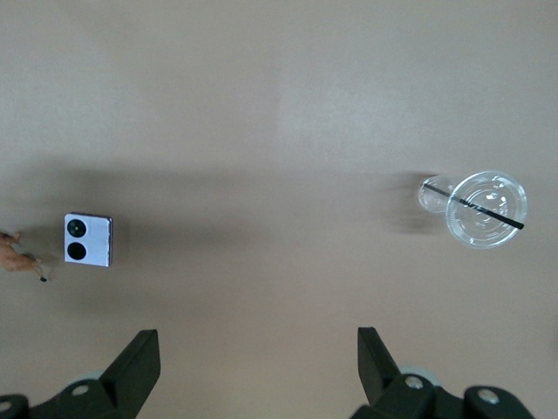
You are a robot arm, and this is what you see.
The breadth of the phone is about 8 cm.
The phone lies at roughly 56 cm from the camera.
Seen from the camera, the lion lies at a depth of 54 cm.
